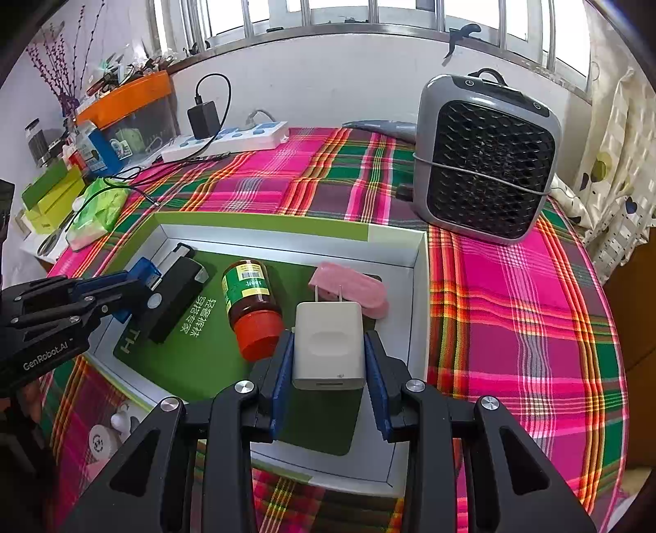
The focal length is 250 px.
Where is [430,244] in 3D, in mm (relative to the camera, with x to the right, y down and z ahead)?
(83, -24, 189)

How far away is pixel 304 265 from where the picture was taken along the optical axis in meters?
0.18

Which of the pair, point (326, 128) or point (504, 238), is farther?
point (326, 128)

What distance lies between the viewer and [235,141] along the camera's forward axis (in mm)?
341

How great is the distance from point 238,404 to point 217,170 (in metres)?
0.33

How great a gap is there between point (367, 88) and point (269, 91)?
221mm

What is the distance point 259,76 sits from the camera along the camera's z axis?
0.43m

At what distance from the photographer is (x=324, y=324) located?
11.4cm

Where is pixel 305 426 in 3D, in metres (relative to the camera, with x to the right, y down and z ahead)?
(-0.011, 0.078, 0.114)

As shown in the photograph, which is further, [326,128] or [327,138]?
[326,128]

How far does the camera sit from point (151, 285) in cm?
15.5

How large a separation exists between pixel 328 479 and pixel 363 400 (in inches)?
1.84

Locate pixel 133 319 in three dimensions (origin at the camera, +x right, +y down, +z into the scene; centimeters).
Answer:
(-15.7, 3.6, 15.9)

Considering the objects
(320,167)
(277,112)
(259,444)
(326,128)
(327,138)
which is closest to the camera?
(259,444)

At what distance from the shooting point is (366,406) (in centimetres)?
11.8

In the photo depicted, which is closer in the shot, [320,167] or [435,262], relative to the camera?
[435,262]

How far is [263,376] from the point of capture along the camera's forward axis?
0.277 ft

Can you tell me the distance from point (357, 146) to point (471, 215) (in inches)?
8.73

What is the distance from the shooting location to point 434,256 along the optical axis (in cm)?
18.0

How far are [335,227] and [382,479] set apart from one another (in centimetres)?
15.2

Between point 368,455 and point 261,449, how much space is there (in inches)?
2.17

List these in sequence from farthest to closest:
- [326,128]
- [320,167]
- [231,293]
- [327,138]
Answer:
1. [326,128]
2. [327,138]
3. [320,167]
4. [231,293]

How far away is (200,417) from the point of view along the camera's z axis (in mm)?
65
